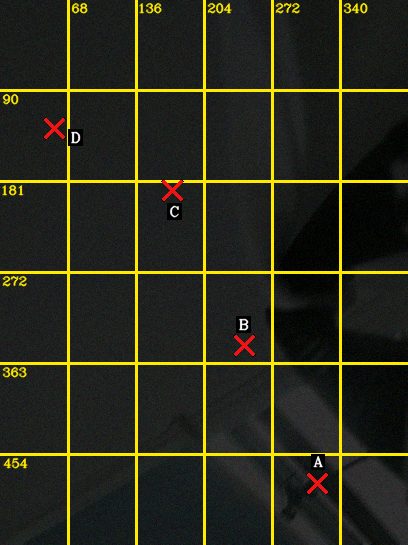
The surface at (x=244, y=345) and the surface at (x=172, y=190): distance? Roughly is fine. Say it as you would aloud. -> Three hundred three millimetres
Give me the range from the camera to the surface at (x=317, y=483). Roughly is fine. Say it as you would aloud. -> One thousand ninety-three millimetres
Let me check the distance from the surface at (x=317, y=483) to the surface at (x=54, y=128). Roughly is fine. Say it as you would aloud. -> One thousand thirty-two millimetres
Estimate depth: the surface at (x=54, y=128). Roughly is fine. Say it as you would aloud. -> Six hundred forty-six millimetres
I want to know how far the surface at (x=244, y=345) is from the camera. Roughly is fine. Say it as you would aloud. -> Seven hundred fifty-seven millimetres
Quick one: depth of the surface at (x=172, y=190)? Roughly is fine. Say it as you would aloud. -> Six hundred sixty-one millimetres
